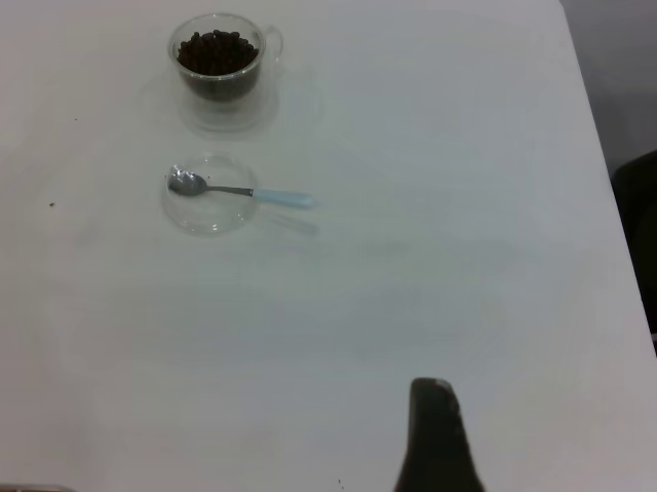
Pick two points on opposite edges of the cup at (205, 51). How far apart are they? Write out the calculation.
Real span ≈ 8.8 cm
Edges: (170, 41), (261, 69)
Span in the image = √((261 - 170)² + (69 - 41)²) = 95 px
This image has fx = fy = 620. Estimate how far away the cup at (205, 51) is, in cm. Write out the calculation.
Depth = focal length · real span / span in the image = 620 · 8.8 / 95 = 57.4 cm
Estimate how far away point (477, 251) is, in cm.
54.0
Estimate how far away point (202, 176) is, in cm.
57.5
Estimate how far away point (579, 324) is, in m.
0.51
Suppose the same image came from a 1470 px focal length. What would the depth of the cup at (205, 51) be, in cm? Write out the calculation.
Depth = focal length · real span / span in the image = 1470 · 8.8 / 95 = 136.2 cm
